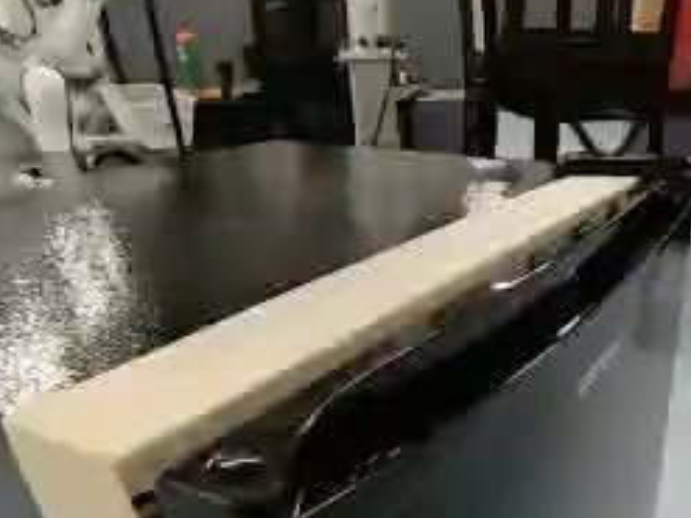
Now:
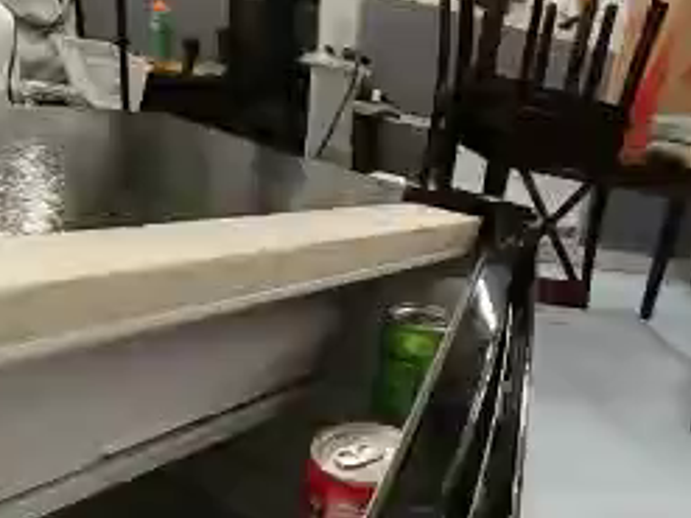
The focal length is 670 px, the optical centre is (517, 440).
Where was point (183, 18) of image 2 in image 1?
[210, 42]
